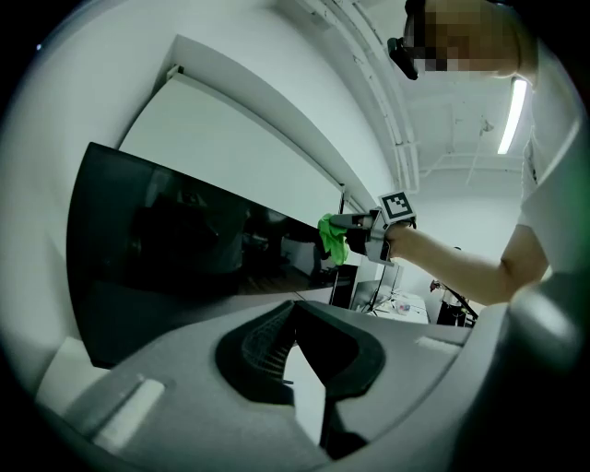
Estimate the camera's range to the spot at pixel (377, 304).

approximately 963 mm

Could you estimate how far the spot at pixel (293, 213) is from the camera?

approximately 761 mm

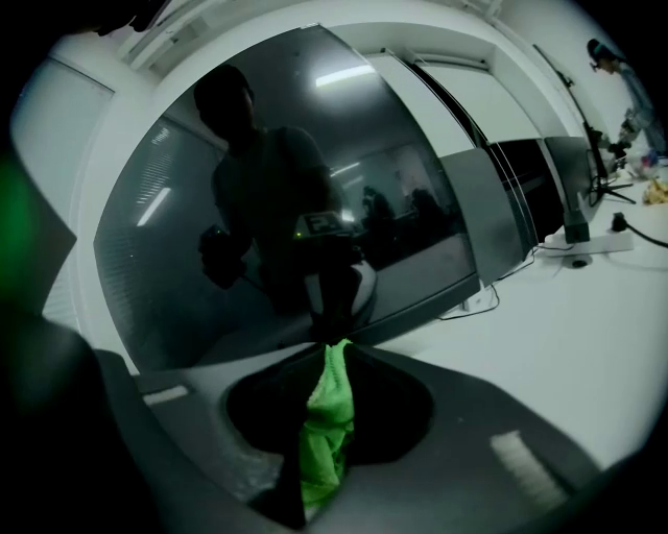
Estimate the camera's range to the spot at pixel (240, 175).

approximately 108 mm

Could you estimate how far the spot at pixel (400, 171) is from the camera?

approximately 104 mm

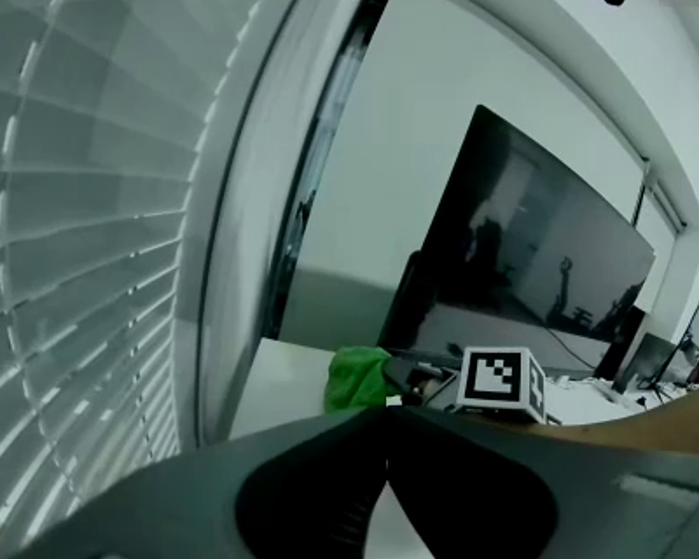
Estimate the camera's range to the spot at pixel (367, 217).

approximately 626 mm

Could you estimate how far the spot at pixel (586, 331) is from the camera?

approximately 435 mm

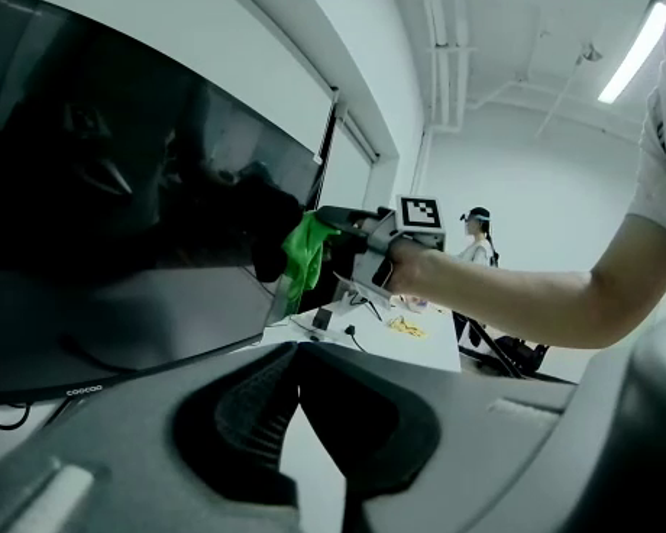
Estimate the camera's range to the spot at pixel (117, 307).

approximately 158 mm

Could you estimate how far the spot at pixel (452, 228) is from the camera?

approximately 2608 mm

